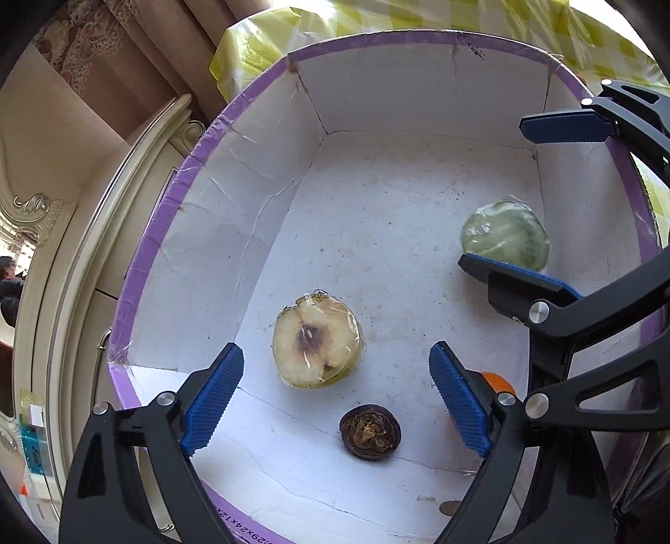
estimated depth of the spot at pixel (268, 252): 0.24m
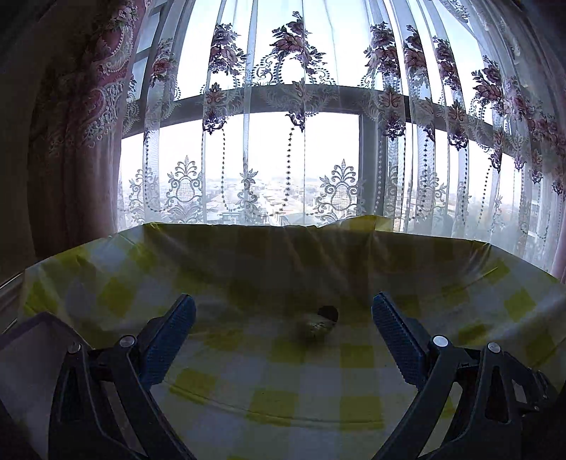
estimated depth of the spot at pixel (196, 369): 0.26m
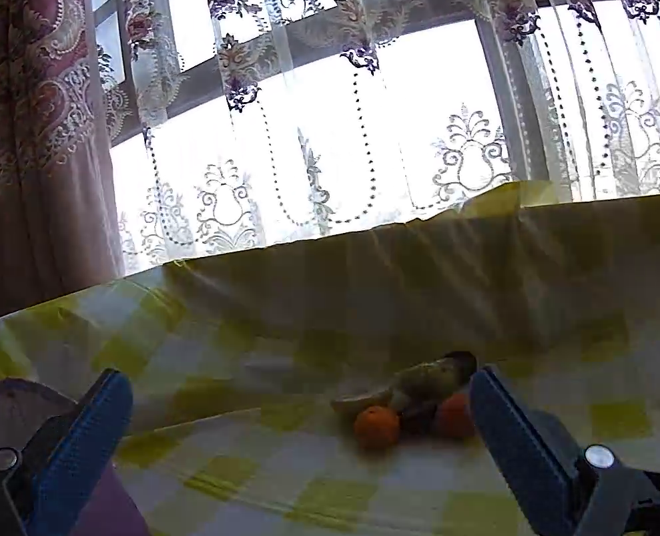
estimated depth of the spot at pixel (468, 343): 0.45m
